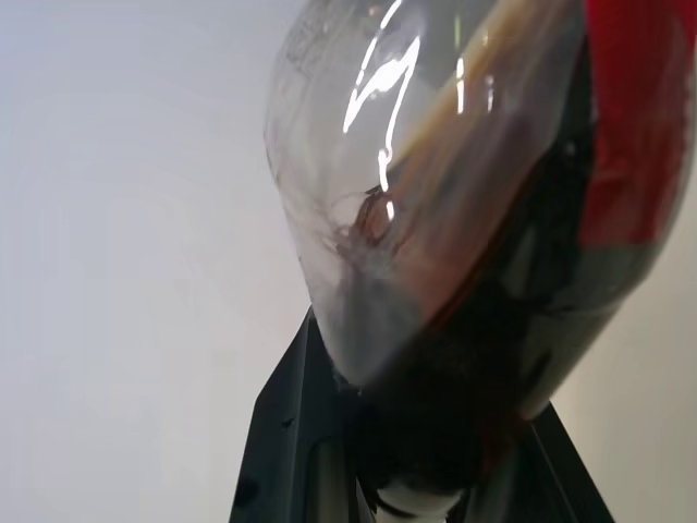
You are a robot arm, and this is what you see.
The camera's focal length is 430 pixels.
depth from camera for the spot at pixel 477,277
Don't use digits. sixty-five millimetres
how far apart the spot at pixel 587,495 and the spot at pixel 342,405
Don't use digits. thirty-eight millimetres
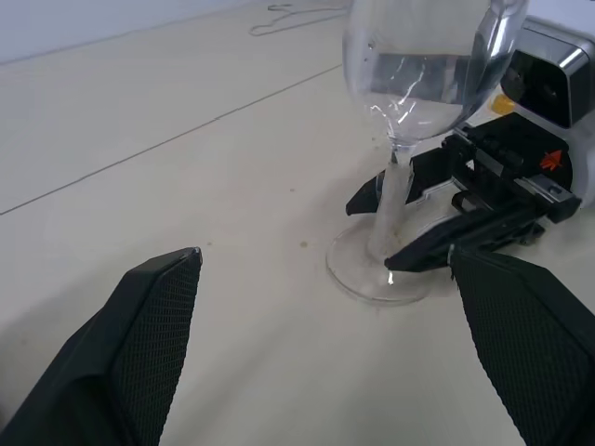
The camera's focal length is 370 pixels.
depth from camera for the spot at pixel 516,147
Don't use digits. two hundred four millimetres
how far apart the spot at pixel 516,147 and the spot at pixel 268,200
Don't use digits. one hundred sixty-three millimetres
